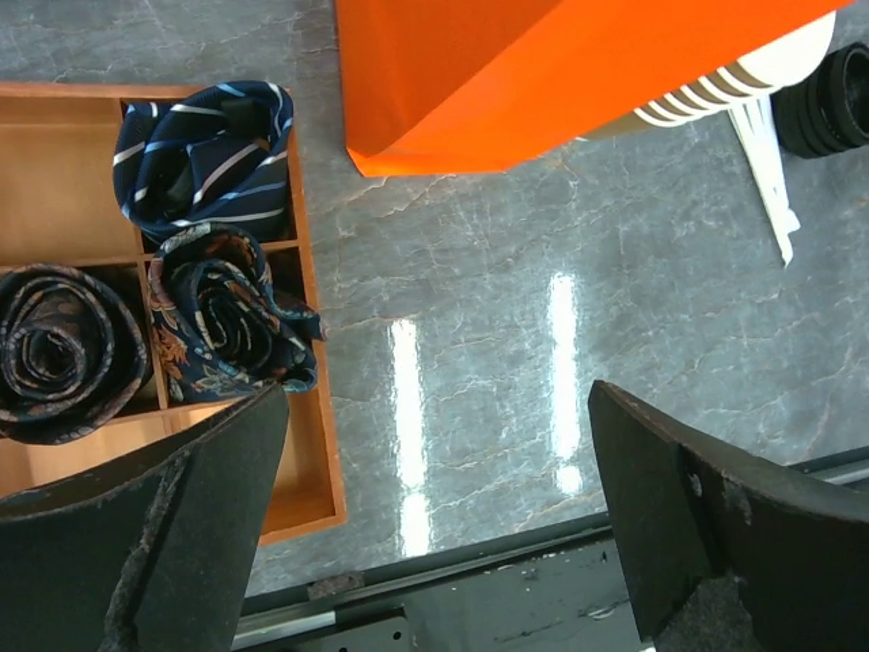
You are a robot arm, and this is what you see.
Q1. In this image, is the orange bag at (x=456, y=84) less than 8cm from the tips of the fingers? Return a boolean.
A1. False

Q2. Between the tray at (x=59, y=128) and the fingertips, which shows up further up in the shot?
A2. The tray at (x=59, y=128).

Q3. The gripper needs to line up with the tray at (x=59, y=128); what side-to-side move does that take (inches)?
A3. Left 8.5in.

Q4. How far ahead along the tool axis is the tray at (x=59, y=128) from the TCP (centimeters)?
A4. 19.7cm.

